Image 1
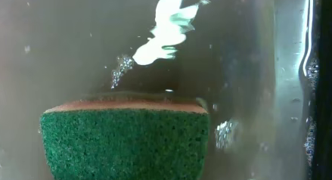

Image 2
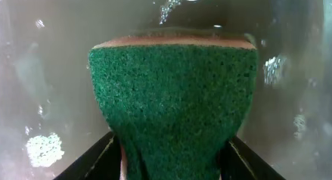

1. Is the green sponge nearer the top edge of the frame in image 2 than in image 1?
Yes.
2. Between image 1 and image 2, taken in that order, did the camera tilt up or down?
Down.
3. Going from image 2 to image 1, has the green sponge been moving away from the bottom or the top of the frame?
The top.
